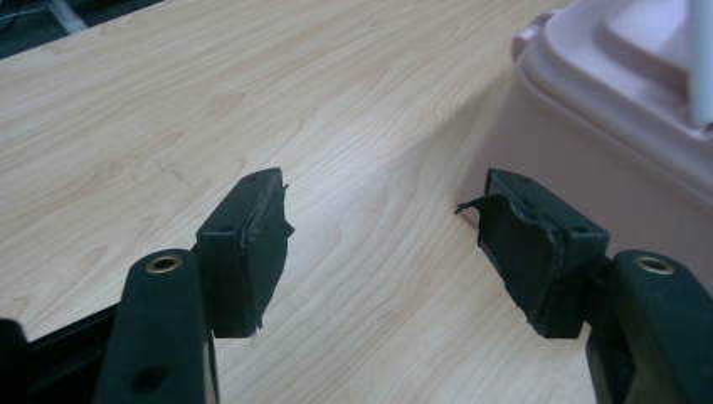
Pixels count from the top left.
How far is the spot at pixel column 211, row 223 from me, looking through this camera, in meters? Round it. approximately 0.08 m
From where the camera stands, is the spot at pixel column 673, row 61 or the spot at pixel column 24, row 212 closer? the spot at pixel column 673, row 61
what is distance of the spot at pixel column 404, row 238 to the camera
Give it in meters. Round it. approximately 0.27 m
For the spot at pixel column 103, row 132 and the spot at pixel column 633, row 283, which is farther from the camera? the spot at pixel column 103, row 132
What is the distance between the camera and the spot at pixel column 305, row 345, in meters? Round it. approximately 0.23 m
